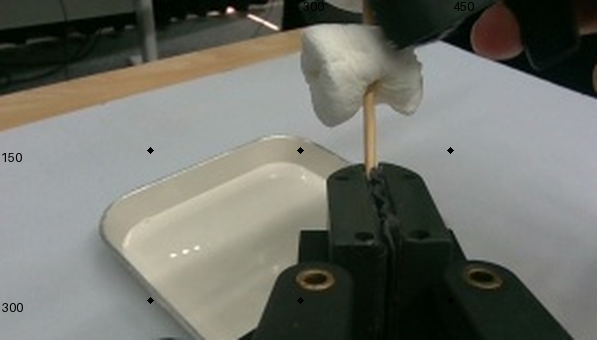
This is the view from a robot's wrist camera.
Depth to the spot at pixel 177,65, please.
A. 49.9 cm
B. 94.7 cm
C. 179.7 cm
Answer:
A.
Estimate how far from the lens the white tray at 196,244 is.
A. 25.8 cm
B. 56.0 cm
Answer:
A.
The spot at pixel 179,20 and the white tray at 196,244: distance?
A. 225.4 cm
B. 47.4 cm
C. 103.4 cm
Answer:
A.
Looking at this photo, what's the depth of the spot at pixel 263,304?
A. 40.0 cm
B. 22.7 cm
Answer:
B.
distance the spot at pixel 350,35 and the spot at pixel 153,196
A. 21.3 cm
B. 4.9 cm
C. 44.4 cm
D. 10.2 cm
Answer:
A.
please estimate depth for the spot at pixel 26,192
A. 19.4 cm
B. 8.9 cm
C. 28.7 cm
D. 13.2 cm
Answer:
C.
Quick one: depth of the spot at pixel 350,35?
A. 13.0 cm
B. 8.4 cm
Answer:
B.
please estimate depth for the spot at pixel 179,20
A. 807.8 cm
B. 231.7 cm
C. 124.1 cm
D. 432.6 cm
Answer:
B.
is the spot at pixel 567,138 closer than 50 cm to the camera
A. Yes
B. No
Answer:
A.
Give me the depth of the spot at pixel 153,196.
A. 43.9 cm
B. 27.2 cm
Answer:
B.
